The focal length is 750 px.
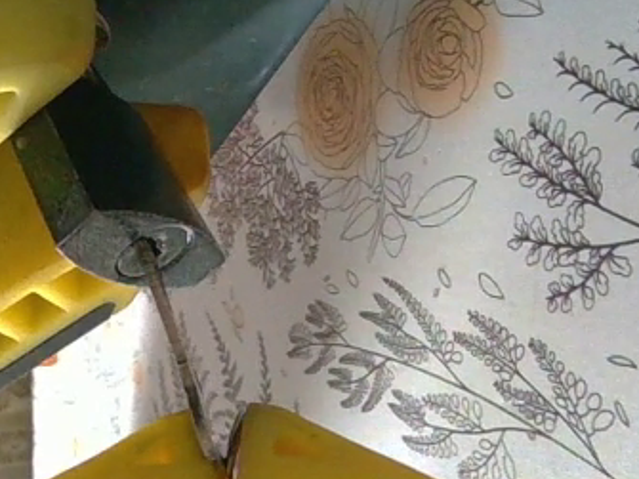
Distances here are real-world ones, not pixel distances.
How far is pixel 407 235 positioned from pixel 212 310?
120 millimetres

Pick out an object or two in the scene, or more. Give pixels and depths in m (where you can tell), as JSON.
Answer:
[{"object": "floral tablecloth", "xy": [592, 189], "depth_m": 0.127}, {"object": "key", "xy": [185, 369]}, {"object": "padlock", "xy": [117, 197], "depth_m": 0.092}]

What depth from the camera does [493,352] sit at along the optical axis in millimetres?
149

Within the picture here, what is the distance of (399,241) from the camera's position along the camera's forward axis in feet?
0.566

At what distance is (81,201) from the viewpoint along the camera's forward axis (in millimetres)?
89

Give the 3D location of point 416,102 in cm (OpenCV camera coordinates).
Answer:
(2.1, -3.0, 16.4)

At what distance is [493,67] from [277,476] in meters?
0.095

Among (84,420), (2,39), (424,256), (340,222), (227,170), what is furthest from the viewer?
(84,420)

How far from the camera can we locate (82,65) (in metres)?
0.091

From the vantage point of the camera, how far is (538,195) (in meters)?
0.137

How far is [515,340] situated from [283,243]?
91 millimetres

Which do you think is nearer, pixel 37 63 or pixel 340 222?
pixel 37 63

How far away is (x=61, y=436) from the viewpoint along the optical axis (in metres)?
0.531

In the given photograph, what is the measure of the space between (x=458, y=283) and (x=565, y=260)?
2.8 cm

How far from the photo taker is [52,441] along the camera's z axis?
0.562 meters

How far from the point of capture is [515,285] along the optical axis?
0.143 metres

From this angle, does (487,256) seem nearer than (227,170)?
Yes

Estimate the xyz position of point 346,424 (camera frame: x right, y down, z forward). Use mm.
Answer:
(6, 46, 196)
